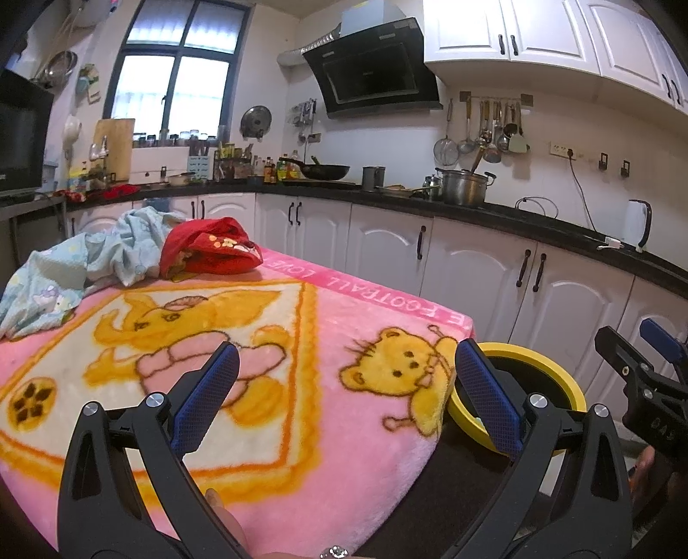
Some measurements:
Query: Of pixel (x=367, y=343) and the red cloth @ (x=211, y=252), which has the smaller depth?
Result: Pixel (x=367, y=343) is nearer.
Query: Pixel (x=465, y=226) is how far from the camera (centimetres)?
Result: I'd estimate 83.9 cm.
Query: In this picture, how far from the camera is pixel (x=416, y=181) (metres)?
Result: That's 1.475 m.
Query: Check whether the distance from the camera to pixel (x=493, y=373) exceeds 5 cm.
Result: Yes.
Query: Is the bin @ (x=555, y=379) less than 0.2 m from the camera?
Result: No.
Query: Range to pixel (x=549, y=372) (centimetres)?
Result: 36.6 cm from the camera.
